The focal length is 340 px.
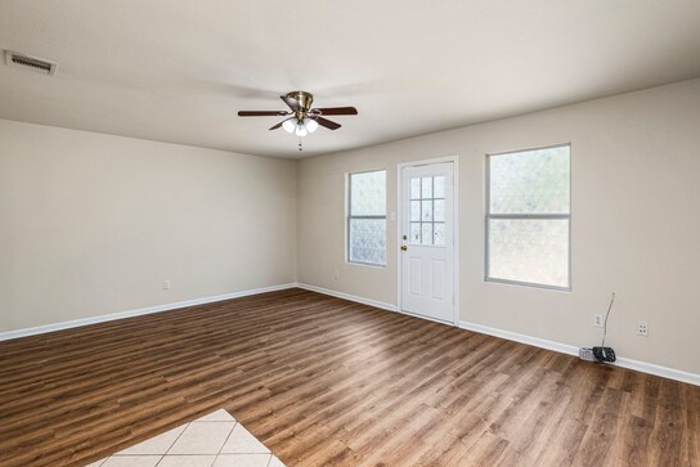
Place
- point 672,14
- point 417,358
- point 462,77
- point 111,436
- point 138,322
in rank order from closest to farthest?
point 672,14, point 111,436, point 462,77, point 417,358, point 138,322

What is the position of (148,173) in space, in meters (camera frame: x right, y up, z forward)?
(-2.92, 0.89, 5.05)

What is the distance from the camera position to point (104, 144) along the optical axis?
4.66 m

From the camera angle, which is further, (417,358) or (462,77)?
(417,358)

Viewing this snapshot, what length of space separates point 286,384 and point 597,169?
349cm

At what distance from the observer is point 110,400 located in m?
2.72

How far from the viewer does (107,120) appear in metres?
3.99

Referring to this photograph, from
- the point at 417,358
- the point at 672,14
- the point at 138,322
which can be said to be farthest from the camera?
the point at 138,322

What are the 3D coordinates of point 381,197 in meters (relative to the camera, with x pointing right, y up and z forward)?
(0.51, 0.59, 5.45)

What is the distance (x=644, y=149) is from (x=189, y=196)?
573 cm

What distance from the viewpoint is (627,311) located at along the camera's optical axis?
3145 millimetres

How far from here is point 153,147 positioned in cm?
507

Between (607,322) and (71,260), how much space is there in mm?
6129

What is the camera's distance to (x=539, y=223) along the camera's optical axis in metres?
3.70

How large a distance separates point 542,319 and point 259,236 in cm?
466

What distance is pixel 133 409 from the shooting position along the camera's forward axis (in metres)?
2.59

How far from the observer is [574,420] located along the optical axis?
237 centimetres

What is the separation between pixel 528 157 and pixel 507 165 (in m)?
0.24

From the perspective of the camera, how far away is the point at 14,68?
2625 mm

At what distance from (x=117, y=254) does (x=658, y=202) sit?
6215mm

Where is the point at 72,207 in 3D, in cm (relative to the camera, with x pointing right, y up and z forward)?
(-353, 34, 447)

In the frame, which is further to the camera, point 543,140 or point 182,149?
point 182,149

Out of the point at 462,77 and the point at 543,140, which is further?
the point at 543,140
